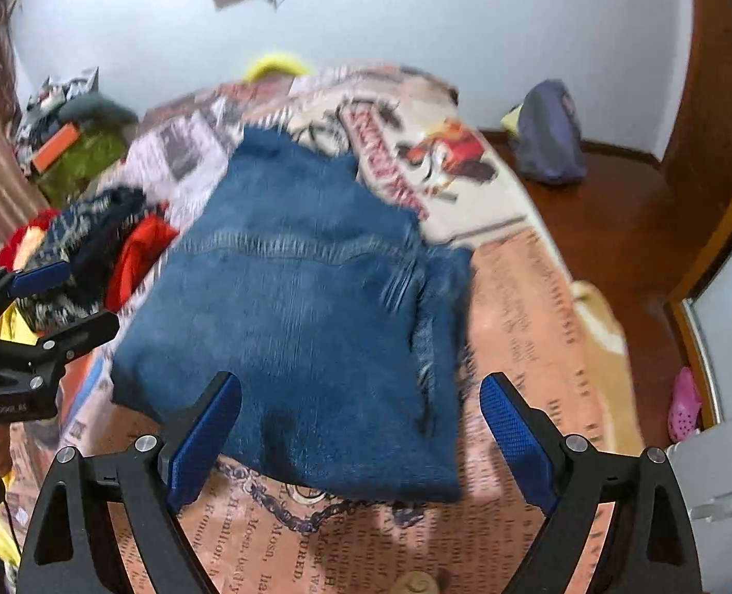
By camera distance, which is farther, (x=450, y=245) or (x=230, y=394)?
(x=450, y=245)

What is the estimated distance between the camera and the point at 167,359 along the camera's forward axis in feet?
0.551

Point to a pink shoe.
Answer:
(683,405)

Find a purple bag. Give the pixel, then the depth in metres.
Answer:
(549,131), 0.999 metres

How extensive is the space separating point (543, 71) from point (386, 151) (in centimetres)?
122.5

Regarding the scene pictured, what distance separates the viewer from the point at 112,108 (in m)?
0.999

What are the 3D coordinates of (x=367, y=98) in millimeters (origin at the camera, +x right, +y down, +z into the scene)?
(5, -340, 471)

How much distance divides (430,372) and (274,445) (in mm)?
97

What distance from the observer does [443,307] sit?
20.3 centimetres

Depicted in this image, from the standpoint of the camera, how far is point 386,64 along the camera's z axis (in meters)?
0.591

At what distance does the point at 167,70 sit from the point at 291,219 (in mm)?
1572

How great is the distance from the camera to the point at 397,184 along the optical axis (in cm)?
41.0

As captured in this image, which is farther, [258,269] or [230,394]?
[258,269]

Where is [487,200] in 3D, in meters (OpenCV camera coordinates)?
(0.157, -0.123, 0.375)

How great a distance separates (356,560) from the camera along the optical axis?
0.493 feet

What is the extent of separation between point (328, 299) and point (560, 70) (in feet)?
5.140

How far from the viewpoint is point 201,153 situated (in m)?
0.510

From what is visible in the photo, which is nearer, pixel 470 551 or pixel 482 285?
pixel 470 551

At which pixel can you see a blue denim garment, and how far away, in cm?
[306, 312], 18.1 cm

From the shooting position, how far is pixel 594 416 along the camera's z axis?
174 millimetres
